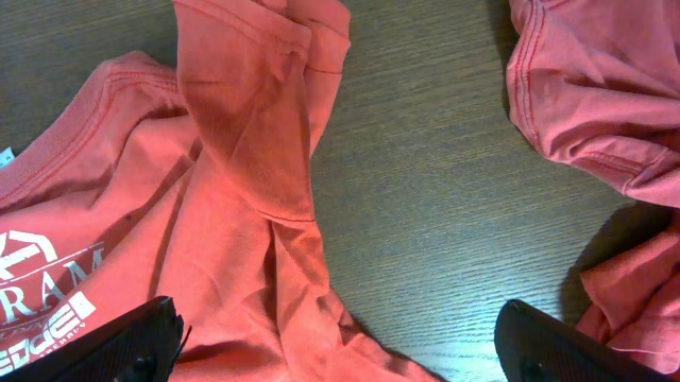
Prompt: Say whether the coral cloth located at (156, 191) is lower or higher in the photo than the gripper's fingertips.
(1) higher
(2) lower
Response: 1

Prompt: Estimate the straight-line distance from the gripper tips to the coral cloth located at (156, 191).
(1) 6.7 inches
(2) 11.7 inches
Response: 1

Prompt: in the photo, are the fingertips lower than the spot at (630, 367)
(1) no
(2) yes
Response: 1

